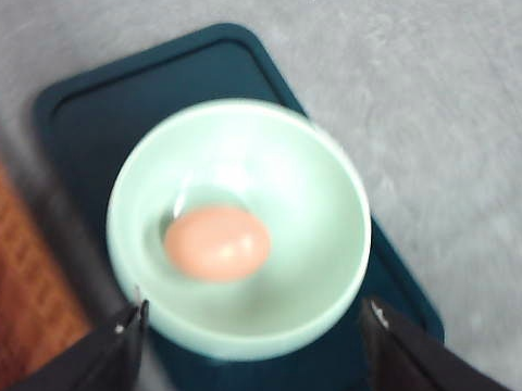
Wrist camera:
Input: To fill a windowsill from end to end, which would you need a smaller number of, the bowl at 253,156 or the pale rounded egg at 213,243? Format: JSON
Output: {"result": "the bowl"}
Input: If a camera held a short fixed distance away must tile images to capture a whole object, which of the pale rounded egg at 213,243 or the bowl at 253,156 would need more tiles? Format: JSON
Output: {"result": "the bowl"}
